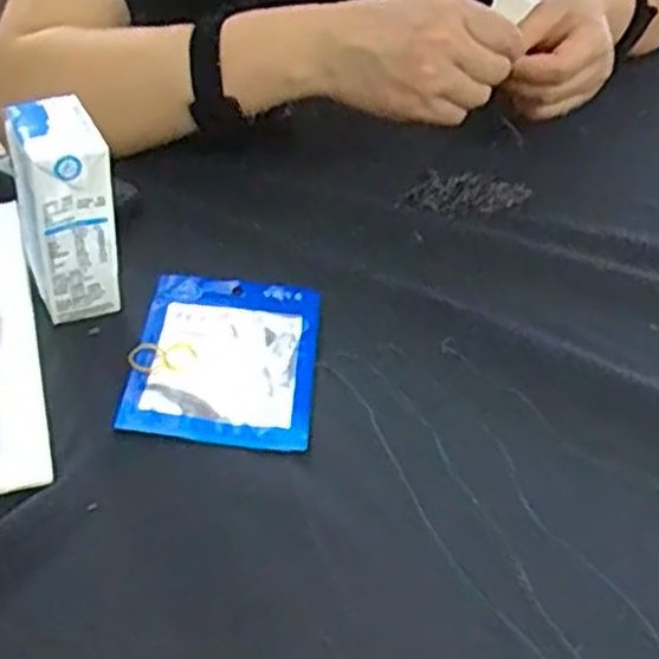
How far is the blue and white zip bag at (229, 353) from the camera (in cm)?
48.0
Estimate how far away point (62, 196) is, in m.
0.464
